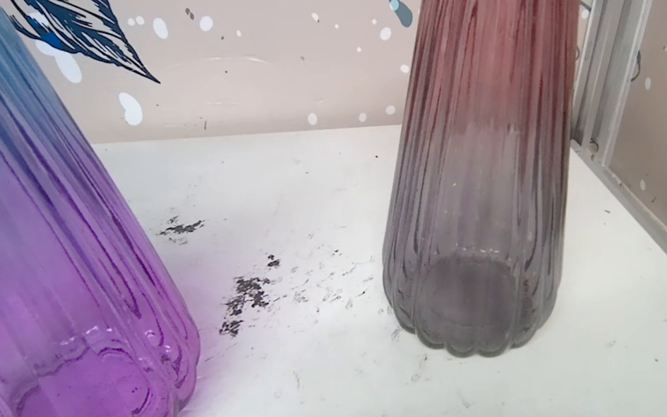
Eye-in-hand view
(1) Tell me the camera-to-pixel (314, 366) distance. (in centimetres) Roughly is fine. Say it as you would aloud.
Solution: Twenty-five centimetres
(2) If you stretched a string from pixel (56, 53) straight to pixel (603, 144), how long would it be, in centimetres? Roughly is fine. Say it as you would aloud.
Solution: Fifty-two centimetres
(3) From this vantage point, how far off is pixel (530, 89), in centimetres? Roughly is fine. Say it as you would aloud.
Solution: Seventeen centimetres
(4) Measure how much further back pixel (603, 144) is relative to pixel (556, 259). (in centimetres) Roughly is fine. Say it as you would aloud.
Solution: Twenty-six centimetres
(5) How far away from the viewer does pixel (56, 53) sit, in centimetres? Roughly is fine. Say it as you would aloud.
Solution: Forty-seven centimetres
